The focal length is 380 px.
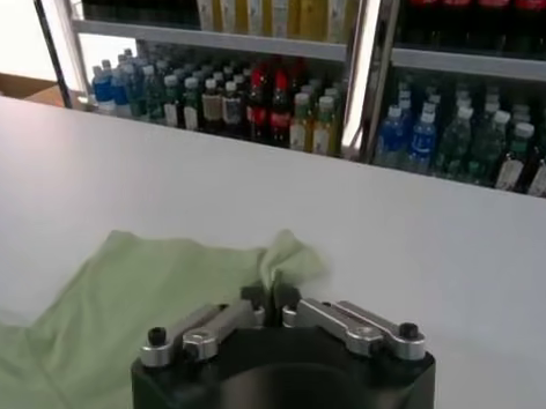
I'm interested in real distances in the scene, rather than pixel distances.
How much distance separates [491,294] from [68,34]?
7.684 feet

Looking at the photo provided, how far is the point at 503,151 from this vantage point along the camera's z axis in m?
0.970

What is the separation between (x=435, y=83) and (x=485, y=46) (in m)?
0.247

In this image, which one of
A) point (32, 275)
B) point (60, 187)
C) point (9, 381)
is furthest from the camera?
point (60, 187)

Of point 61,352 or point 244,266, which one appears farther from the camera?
point 244,266

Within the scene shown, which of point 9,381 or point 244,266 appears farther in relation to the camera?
point 244,266

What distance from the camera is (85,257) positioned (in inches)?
9.74

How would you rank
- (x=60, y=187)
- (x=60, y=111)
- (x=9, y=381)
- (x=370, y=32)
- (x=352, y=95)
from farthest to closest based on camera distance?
1. (x=352, y=95)
2. (x=370, y=32)
3. (x=60, y=111)
4. (x=60, y=187)
5. (x=9, y=381)

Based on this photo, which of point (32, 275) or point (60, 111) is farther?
point (60, 111)

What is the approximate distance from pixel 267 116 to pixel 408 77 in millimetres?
432

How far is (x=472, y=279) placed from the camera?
23.7cm

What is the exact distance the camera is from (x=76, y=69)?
209.7cm

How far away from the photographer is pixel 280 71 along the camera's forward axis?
3.699 feet

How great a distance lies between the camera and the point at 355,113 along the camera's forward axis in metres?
0.951

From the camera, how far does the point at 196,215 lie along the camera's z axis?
28.3cm

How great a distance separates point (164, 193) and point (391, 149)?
2.808 feet

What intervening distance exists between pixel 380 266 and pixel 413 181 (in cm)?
10.7

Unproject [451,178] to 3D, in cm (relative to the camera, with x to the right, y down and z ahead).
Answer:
(47.7, -6.9, 103.9)

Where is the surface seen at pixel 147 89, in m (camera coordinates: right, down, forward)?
(-0.408, -0.373, 1.235)

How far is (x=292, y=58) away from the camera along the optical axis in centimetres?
120.5

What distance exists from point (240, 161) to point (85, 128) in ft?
0.588

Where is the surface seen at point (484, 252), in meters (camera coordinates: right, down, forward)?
(0.139, 0.032, 0.256)

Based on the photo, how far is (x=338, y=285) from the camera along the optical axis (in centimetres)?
23.1
